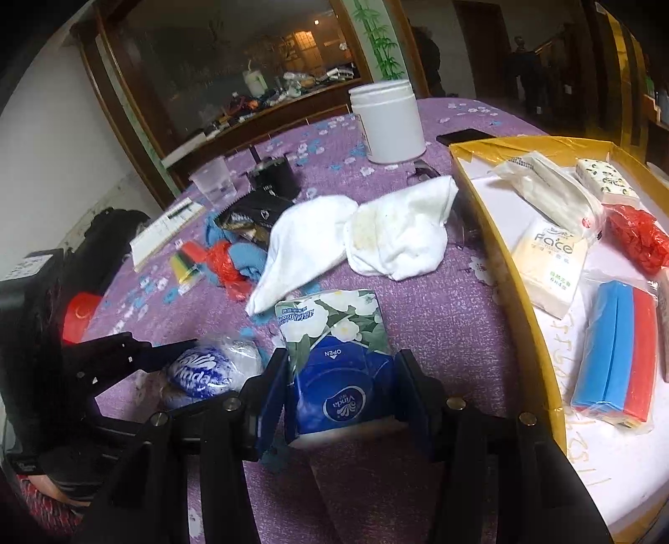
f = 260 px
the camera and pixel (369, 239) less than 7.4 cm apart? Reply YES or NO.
NO
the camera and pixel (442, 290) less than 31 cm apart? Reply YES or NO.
YES
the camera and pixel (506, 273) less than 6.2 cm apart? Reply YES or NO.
NO
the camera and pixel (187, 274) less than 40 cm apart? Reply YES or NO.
YES
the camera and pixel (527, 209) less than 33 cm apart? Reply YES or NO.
YES
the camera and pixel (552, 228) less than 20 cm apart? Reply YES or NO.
YES
